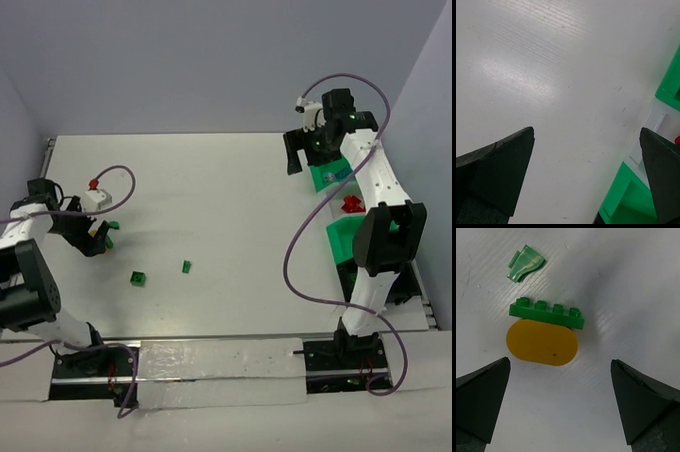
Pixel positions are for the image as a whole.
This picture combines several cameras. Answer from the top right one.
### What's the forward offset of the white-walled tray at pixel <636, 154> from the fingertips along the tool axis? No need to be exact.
Approx. 0.05 m

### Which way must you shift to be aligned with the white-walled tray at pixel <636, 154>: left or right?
Right

